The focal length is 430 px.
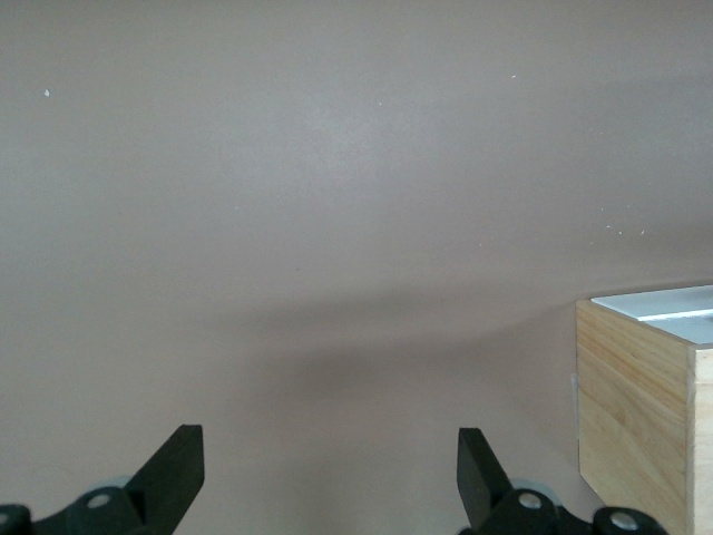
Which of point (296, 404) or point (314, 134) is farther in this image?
point (296, 404)

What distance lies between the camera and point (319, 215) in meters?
0.550

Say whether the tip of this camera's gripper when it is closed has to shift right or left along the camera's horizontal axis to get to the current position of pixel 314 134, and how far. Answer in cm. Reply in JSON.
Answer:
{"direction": "left", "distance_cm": 4.6}

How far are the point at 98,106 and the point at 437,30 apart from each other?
1.389 ft

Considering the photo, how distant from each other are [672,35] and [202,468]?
67.2 cm

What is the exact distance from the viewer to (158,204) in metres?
0.545

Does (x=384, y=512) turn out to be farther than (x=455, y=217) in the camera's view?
Yes

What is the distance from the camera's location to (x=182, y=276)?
1.838 feet

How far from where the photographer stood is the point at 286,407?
0.590 m

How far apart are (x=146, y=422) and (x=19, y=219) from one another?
0.312 m

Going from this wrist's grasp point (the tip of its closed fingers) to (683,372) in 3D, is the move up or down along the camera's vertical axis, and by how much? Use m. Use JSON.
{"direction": "down", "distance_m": 0.031}

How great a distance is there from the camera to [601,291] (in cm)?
57.0

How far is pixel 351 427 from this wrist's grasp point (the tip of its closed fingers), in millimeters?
458

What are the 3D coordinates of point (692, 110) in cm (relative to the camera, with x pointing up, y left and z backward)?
(20.1, -41.5, -53.4)

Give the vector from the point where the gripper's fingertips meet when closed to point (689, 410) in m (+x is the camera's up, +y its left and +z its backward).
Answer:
(-0.066, -0.316, -0.233)

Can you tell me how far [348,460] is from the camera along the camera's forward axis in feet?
1.982

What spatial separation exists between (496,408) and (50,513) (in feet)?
2.117

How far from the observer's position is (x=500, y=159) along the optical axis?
1.776 ft

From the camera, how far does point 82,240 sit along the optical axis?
1.808 ft

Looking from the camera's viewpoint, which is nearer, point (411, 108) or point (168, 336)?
point (411, 108)

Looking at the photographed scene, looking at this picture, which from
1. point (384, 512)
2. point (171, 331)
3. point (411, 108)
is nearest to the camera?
point (411, 108)

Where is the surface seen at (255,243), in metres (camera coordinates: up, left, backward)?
(0.037, 0.134, -0.554)

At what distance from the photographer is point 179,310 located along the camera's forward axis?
0.567m

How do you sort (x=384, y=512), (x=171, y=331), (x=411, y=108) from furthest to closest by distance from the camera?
1. (x=384, y=512)
2. (x=171, y=331)
3. (x=411, y=108)

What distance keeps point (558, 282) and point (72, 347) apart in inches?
25.68

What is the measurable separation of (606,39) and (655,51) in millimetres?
63

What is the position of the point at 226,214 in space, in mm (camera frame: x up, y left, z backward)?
(73, 169, -548)
